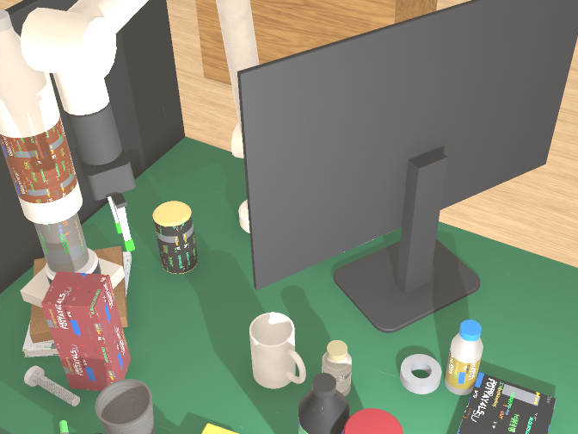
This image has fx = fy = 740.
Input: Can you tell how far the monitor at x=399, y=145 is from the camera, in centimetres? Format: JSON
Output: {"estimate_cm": 108.9}
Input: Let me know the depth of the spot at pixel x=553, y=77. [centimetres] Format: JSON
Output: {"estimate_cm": 119.0}
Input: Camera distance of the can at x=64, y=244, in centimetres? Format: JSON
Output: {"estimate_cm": 116.2}
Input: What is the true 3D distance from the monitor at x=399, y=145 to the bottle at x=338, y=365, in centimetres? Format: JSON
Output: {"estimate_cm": 33.4}
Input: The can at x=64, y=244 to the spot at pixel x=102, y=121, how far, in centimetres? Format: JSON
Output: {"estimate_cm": 40.9}
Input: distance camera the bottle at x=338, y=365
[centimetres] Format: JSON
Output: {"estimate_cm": 108.5}
